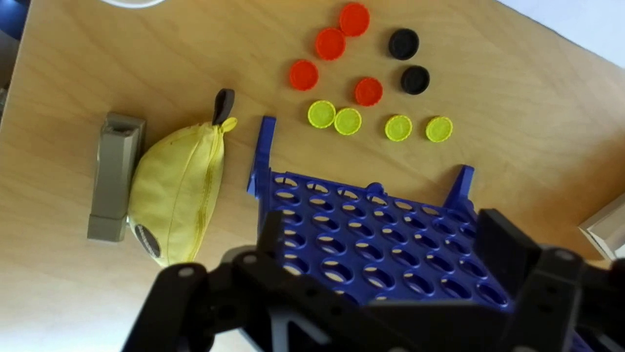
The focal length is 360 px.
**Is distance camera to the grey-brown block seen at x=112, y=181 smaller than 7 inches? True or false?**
False

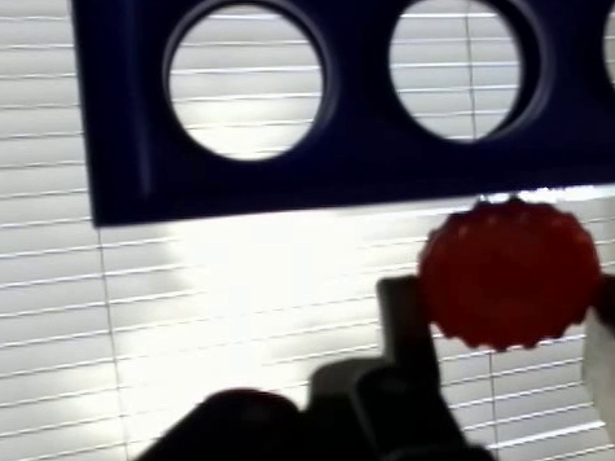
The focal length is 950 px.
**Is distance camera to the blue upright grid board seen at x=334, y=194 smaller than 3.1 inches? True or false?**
False

